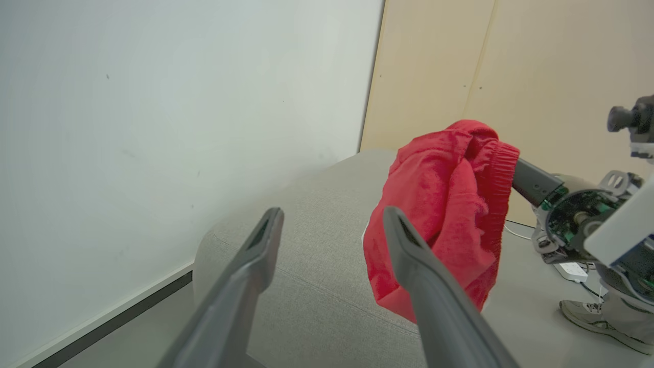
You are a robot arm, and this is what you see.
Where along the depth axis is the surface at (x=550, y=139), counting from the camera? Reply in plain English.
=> I'd say 48.4 in.
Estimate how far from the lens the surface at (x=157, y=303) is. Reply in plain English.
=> Estimated at 27.7 in.
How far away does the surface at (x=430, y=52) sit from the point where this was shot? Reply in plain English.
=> Looks like 53.2 in.
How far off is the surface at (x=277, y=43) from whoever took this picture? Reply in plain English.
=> Looks like 32.6 in.
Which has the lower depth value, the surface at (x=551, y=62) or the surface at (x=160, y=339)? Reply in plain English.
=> The surface at (x=160, y=339), it seems.
